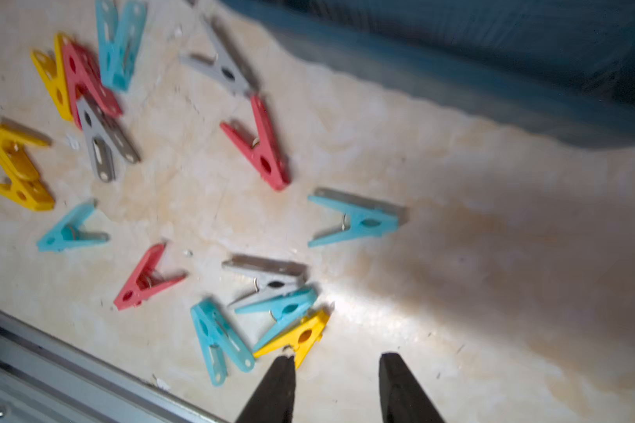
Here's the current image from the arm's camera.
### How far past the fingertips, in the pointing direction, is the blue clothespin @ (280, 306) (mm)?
The blue clothespin @ (280, 306) is 66 millimetres ahead.

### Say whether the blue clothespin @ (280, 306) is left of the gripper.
Yes

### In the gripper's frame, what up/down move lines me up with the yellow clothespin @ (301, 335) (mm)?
It's 46 millimetres down.

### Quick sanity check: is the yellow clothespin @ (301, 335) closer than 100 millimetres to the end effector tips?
Yes

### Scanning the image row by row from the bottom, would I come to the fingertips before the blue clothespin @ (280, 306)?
Yes.

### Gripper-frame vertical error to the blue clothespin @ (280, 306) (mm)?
It's 30 millimetres down in the gripper's frame.

